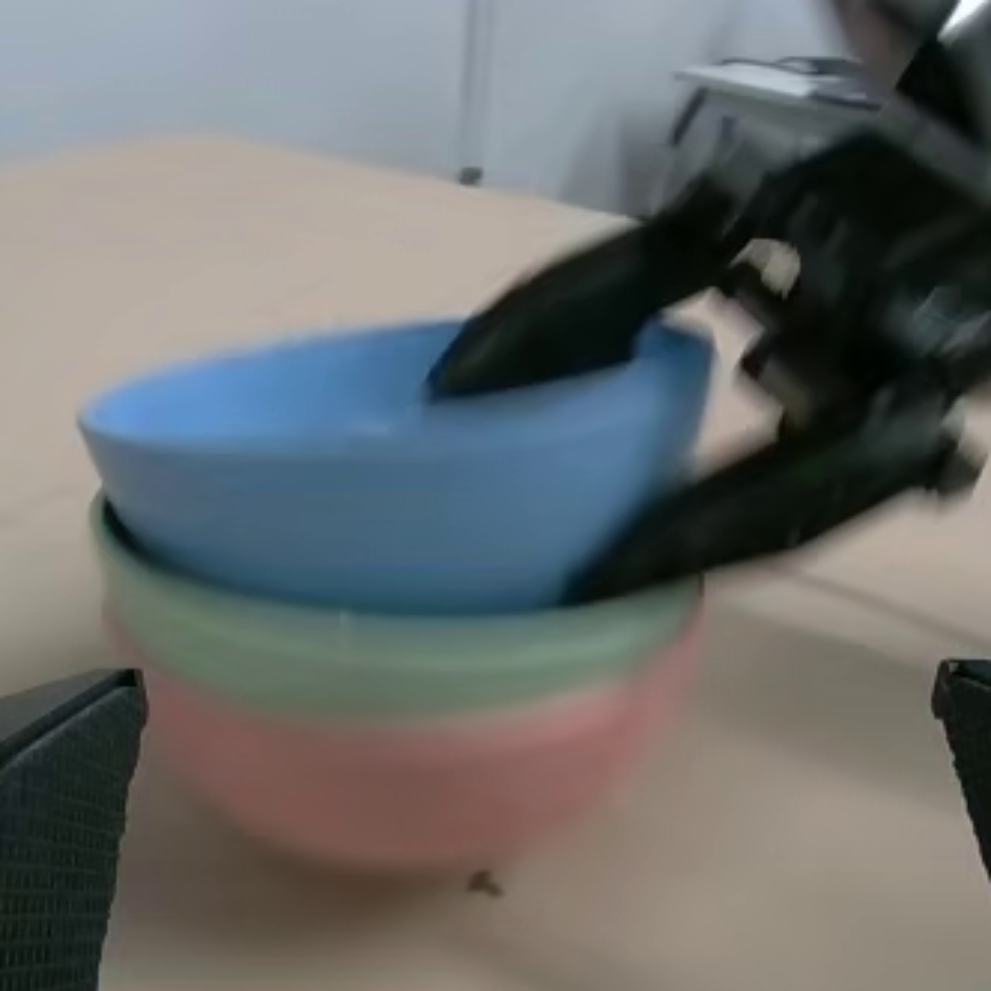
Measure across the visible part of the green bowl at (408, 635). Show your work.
Actual span ~ 9.9 cm
Opposite edges: (109, 592), (638, 668)
Span in the image = sqrt((638 - 109)**2 + (668 - 592)**2) = 534 px
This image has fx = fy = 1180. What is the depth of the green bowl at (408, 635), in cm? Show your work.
Distance = focal length * actual span / span in the image = 1180 * 9.9 / 534 = 21.9 cm
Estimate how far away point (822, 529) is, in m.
0.208
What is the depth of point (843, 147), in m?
0.229
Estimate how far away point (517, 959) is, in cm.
24.7
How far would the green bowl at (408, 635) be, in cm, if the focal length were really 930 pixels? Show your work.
Distance = focal length * actual span / span in the image = 930 * 9.9 / 534 = 17.2 cm
